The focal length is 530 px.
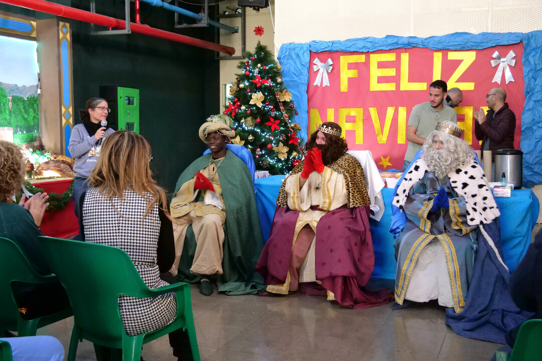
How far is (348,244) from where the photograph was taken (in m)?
4.09

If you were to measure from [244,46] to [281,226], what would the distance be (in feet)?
25.9

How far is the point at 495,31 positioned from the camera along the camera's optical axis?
6.39 meters

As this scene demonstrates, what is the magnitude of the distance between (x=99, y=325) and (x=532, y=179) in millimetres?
5756

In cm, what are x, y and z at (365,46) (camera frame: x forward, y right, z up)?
(688, 123, 175)

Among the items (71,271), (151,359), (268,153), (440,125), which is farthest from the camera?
(268,153)

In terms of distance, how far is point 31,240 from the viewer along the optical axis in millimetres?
2469

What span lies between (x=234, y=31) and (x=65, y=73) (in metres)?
4.50

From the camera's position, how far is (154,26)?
10227mm

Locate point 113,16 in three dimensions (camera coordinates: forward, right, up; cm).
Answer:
(923, -275, 286)

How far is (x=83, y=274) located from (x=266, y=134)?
461 centimetres

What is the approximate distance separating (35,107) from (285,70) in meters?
3.71

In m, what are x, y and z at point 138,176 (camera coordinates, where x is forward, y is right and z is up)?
(2.45, -0.61, 0.02)

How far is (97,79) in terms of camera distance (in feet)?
29.2

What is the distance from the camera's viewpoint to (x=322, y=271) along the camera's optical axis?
13.4ft

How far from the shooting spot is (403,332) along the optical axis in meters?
3.48

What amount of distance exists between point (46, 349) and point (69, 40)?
710 cm

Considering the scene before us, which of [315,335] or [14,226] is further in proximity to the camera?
[315,335]

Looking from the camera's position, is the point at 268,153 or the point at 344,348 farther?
the point at 268,153

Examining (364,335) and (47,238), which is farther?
(364,335)

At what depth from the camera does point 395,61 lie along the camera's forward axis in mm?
6844

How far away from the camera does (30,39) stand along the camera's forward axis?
7633 millimetres

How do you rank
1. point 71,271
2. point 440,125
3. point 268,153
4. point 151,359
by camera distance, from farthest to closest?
point 268,153 > point 440,125 > point 151,359 > point 71,271
